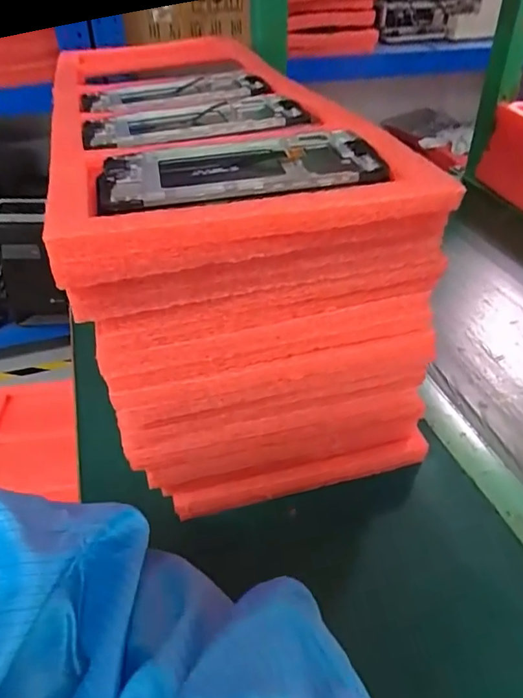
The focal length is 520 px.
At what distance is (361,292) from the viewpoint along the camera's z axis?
0.31 meters

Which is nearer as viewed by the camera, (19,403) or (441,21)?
(19,403)

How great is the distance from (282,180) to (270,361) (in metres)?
0.10

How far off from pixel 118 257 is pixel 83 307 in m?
0.04

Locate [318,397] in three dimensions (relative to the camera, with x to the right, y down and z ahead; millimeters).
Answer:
(38, 32, 343)

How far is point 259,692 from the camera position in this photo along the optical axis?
199mm

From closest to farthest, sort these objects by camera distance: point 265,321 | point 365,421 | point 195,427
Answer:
point 265,321
point 195,427
point 365,421

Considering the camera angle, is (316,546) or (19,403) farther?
(19,403)

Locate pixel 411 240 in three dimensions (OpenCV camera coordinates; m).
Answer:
(0.083, -0.060, 0.285)

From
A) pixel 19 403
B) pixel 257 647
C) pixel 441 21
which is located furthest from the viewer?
pixel 441 21

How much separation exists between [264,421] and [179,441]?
57mm

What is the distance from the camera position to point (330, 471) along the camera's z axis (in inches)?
16.09

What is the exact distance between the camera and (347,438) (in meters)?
0.38

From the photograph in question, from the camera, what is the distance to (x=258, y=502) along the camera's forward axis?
40.5 centimetres

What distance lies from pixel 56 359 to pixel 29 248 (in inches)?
16.74

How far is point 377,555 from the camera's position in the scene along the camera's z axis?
15.07 inches

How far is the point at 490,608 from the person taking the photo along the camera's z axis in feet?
1.17

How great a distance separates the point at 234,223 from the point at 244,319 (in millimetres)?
66

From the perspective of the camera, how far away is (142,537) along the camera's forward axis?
293 mm

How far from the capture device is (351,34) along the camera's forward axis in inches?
69.56

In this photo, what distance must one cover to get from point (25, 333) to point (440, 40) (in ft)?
5.27

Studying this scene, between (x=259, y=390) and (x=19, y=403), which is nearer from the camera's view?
(x=259, y=390)

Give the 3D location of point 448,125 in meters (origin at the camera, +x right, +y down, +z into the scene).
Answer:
(0.743, -0.886, 2.044)
